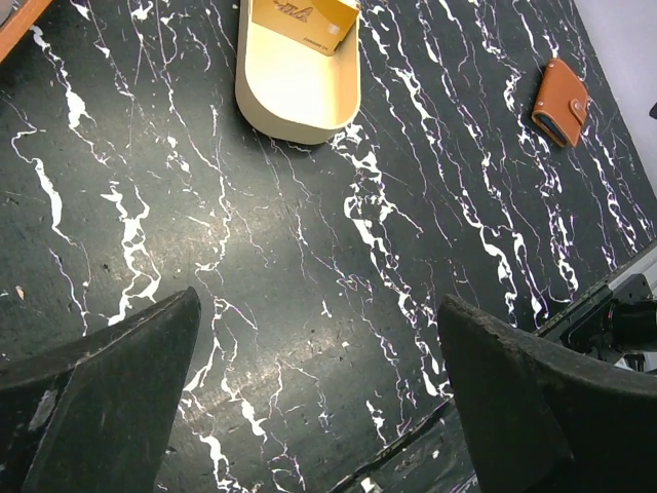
- What's the distance between the spot at pixel (x=404, y=103) and the spot at pixel (x=80, y=276), in m? Digits only.
= 0.344
- is the spot at pixel (x=404, y=103) closer than 1 m to the camera
= Yep.
- What's the distance from my viewpoint to the spot at pixel (x=512, y=191), in m? Digits only.
= 0.476
- What's the range from the camera to the spot at pixel (x=80, y=276), in m? Digits only.
= 0.271
- How much is the distance from the spot at pixel (x=355, y=243) to the spot at pixel (x=317, y=371), in m? Digits only.
= 0.117
- Let me know the depth of the spot at pixel (x=355, y=243). (in m) Digits only.
= 0.369
